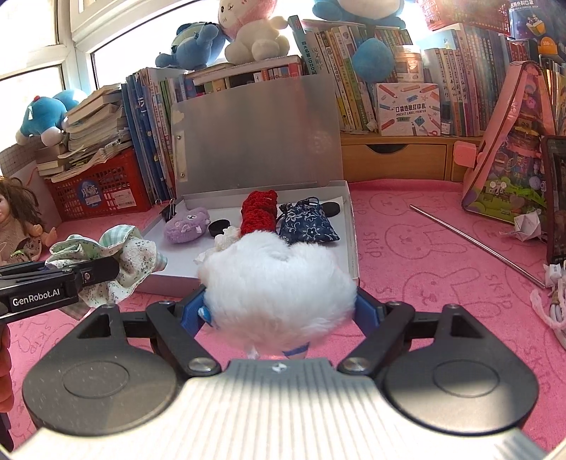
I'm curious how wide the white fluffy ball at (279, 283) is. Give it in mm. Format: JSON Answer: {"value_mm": 65}
